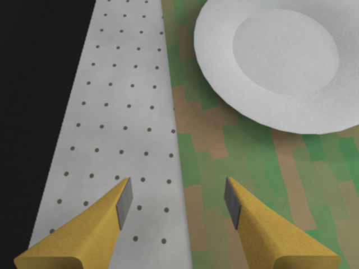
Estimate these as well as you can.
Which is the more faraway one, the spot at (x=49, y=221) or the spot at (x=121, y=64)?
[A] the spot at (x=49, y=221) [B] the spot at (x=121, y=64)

B

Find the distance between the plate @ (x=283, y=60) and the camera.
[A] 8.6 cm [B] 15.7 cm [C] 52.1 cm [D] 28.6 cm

B

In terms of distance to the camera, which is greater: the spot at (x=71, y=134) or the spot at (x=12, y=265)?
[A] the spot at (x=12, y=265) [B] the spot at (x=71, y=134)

A

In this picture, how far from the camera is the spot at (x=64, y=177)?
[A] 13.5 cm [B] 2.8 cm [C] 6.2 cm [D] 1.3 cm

A

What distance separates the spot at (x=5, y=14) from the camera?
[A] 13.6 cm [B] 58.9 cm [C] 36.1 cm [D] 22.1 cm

C

